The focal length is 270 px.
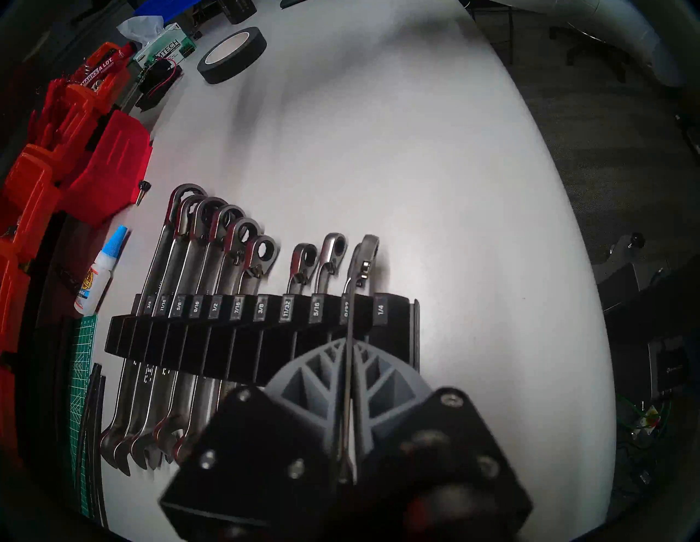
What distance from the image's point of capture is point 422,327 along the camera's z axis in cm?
15.0

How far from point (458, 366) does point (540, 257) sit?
0.078m

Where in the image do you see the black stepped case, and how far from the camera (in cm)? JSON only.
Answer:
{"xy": [261, 333], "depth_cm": 13.5}

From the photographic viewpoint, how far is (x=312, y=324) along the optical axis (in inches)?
5.62

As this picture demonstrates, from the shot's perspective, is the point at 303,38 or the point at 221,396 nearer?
the point at 221,396

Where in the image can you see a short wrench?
(353, 279)

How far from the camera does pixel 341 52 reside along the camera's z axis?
0.902 ft

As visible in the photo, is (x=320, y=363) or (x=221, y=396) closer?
(x=320, y=363)

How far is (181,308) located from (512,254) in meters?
0.220

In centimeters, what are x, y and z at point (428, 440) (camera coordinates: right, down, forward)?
(2.0, 4.2, 6.2)

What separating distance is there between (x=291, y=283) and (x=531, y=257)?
146 mm

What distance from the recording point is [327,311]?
0.148 m

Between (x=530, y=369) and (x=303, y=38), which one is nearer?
(x=530, y=369)

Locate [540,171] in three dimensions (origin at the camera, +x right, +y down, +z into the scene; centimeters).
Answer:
(12.7, -6.6, 15.9)

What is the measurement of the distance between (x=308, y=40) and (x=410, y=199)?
308 mm

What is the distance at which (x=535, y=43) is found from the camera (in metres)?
1.315

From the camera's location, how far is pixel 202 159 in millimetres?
279

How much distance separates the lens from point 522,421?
119mm

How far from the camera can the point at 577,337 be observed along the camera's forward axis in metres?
0.123
